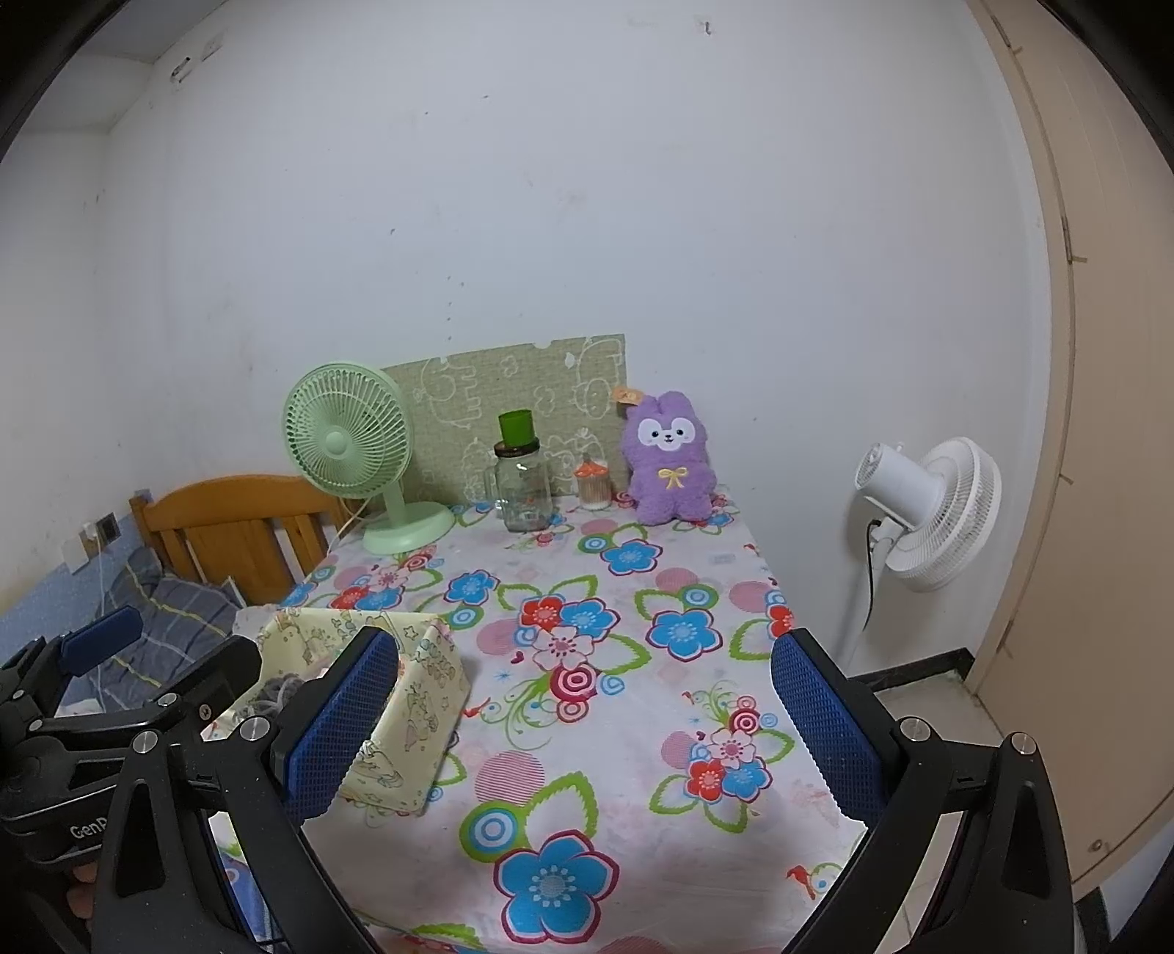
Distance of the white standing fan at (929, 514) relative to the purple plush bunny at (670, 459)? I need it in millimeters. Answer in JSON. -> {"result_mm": 466}
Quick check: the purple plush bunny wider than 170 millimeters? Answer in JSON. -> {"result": false}
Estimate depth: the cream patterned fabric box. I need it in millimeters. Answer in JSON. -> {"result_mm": 296}
